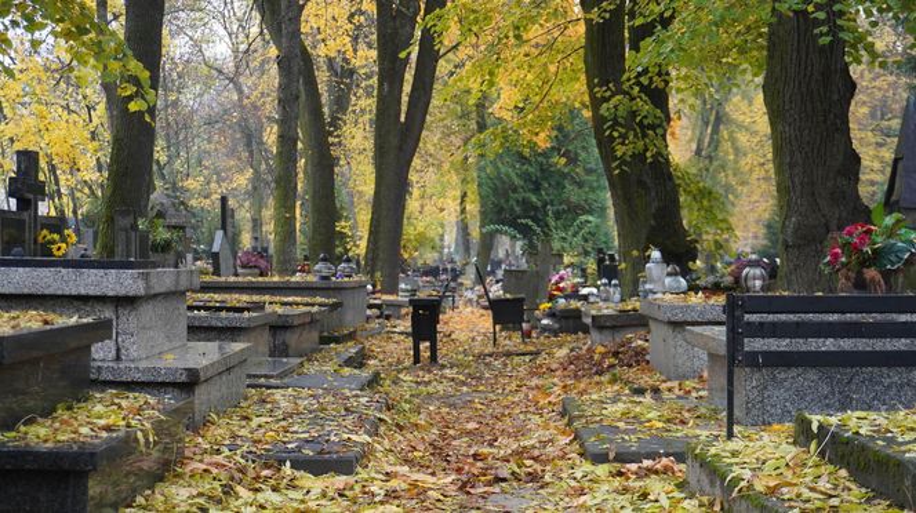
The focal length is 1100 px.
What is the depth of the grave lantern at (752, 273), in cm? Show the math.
Edge pixels: (753, 253), (753, 293)
Physical span ~ 36.6 cm
Span in the image = 293 - 253 = 40 px
Distance from the camera = focal length * physical span / span in the image = 1100 * 36.6 / 40 = 1006.5 cm
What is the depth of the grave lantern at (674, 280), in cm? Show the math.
Edge pixels: (674, 264), (675, 293)
Physical span ~ 32.7 cm
Span in the image = sqrt((675 - 674)**2 + (293 - 264)**2) = 29 px
Distance from the camera = focal length * physical span / span in the image = 1100 * 32.7 / 29 = 1240.3 cm
